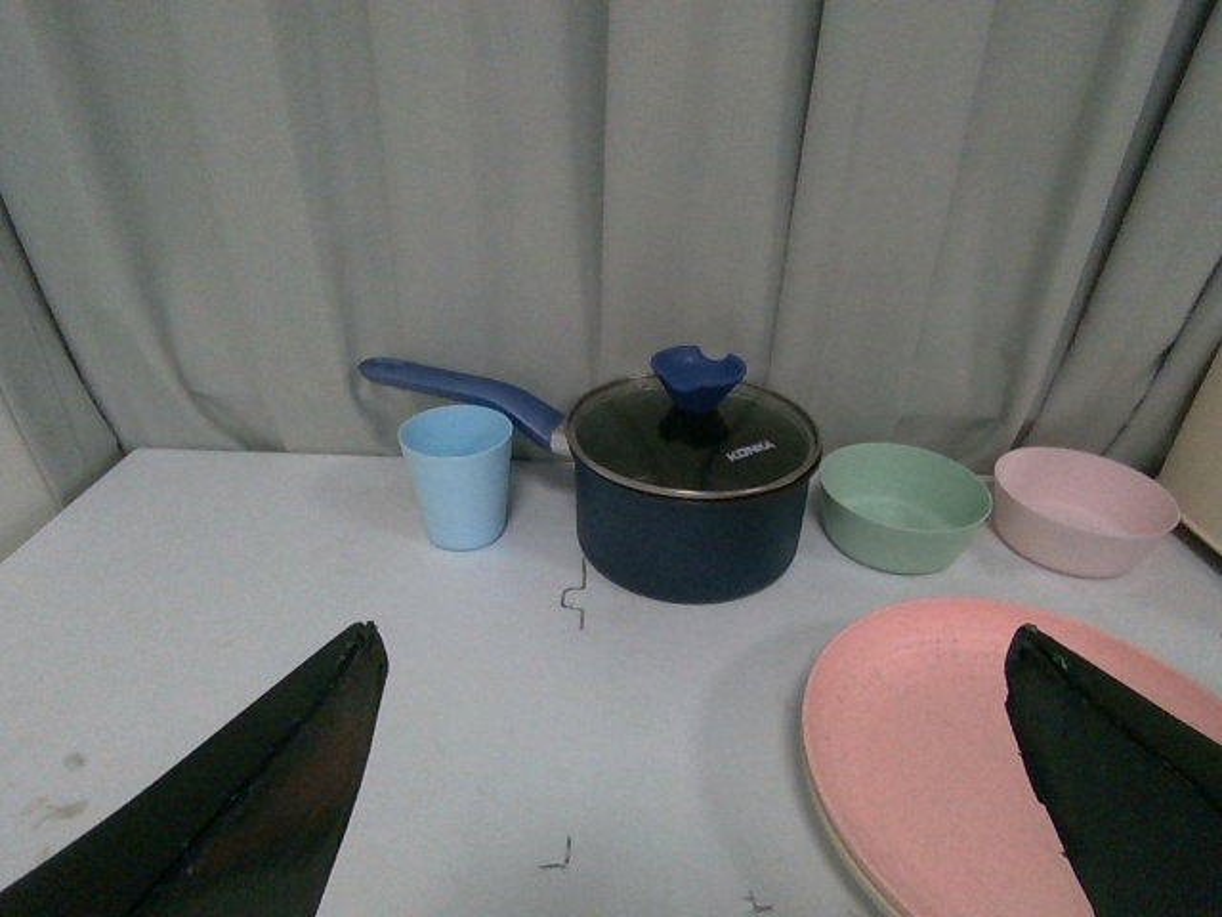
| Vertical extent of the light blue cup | 3.4 inches. |
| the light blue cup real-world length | 4.1 inches. |
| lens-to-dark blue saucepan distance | 19.4 inches. |
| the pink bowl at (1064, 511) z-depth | 23.8 inches. |
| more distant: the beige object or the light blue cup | The beige object. |
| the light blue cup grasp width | 2.6 inches. |
